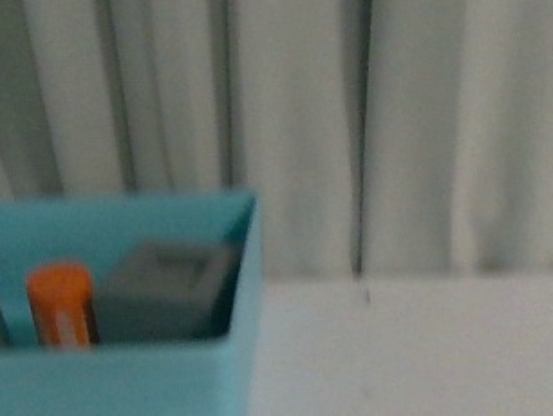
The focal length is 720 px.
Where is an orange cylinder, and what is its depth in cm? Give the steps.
Location: (58, 290)
Opposite edges: (30, 308), (92, 302)
Span in the image = √((92 − 30)² + (308 − 302)²) = 62 px
True span ≈ 4.3 cm
Distance from the camera = focal length × true span / span in the image = 720 × 4.3 / 62 = 49.9 cm
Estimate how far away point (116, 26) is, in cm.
55.9
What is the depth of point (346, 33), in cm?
57.5
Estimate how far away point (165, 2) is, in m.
0.537
